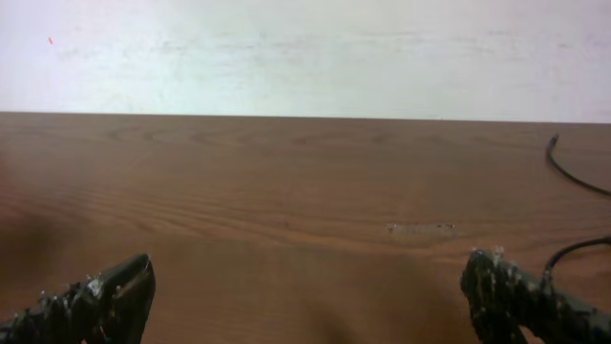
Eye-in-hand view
lens-to-pixel (316, 160) distance - 0.475 meters
further back: pixel (173, 127) or pixel (602, 238) - pixel (173, 127)
farther of pixel (298, 174) and pixel (434, 70) - pixel (434, 70)
depth reading for pixel (558, 139) - 0.471 meters
pixel (526, 118) depth from viewpoint - 0.532 meters
pixel (526, 118)–pixel (558, 139) distance - 0.075 meters
